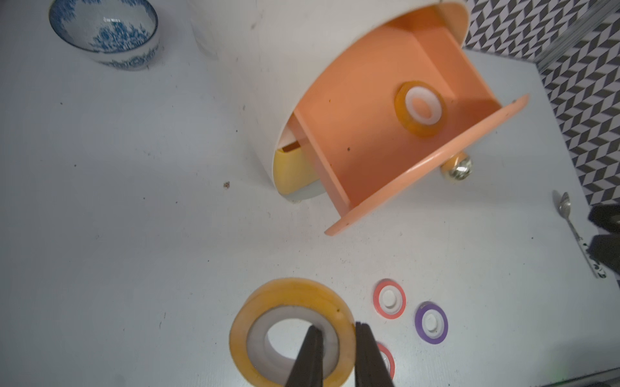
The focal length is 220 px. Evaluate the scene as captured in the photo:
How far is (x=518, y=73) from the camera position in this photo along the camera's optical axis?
0.581m

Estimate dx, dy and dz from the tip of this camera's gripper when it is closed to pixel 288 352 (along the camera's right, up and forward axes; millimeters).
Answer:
(-52, -133, 193)

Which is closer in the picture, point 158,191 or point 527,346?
point 158,191

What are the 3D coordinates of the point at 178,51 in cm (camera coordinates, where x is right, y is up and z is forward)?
(-25.7, 25.1, 37.5)

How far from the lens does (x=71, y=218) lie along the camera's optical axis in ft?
0.912

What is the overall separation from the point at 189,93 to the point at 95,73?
0.132m

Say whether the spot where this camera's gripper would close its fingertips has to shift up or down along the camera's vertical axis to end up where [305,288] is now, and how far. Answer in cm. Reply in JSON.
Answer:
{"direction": "up", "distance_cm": 2.0}

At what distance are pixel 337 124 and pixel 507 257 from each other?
427 mm

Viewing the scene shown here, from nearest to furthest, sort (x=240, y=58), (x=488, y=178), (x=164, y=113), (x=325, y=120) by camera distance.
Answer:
(x=240, y=58) < (x=325, y=120) < (x=164, y=113) < (x=488, y=178)

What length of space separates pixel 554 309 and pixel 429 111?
46.1 centimetres

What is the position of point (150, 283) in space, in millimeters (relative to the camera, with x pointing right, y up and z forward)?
(-226, -93, 276)

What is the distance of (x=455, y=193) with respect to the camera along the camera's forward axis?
1.415 ft

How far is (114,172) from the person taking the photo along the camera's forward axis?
0.302 meters

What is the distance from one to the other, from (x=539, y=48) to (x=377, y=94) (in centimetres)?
73.5

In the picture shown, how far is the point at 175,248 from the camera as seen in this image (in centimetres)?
29.2

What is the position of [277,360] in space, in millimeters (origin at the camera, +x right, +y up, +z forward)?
(-22, -66, 98)

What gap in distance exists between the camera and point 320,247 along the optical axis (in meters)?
0.339

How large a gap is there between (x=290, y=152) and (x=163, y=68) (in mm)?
345

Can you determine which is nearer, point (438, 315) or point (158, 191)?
point (158, 191)

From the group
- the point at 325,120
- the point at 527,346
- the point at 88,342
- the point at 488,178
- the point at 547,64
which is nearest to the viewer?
the point at 325,120

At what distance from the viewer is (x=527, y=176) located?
0.485 m

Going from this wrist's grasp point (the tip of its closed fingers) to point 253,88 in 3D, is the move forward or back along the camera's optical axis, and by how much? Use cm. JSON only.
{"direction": "forward", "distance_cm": 7.0}

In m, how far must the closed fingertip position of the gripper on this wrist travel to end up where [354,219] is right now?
0.061

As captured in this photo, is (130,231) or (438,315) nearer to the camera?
(130,231)

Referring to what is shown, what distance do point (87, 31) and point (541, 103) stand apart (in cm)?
94.1

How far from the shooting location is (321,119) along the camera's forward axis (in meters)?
0.196

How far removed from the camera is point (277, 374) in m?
0.096
